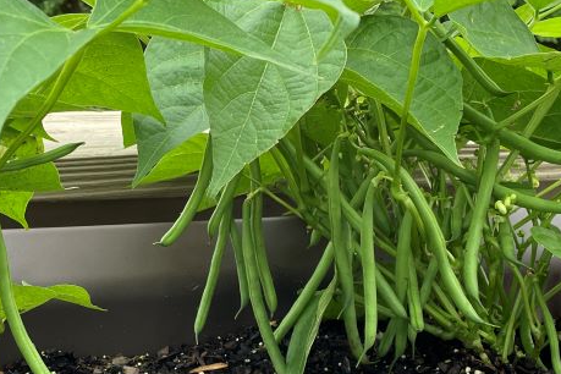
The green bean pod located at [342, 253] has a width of 1 centimeter.
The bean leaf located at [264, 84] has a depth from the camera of 66 centimeters.
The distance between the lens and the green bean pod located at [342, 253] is 82 centimeters.
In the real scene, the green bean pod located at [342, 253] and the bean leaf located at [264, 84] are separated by 19 centimeters, point to point.
